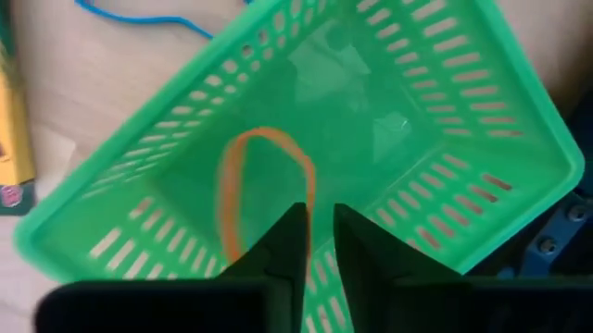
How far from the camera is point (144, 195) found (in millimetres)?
138

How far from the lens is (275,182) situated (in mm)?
150

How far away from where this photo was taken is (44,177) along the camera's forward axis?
0.453ft

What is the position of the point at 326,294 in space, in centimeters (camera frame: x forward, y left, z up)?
(14.2, -1.5, -6.1)

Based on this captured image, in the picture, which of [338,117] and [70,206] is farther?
[338,117]

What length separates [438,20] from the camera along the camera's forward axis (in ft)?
0.335

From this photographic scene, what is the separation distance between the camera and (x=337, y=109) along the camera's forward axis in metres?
0.144

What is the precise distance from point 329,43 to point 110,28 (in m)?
0.094

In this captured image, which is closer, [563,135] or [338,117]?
[563,135]

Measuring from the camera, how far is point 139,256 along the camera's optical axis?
0.379ft

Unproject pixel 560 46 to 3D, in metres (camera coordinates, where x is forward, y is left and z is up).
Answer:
(0.150, -0.133, 0.059)

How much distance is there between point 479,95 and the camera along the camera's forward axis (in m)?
0.113

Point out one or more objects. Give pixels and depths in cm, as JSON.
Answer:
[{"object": "green basket", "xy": [371, 111], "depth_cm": 14.6}]

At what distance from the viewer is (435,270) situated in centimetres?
6.2

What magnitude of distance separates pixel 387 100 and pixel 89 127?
139 mm

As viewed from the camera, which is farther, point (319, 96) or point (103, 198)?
point (319, 96)

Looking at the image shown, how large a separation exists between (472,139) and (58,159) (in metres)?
0.189

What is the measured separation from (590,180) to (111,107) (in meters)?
0.227
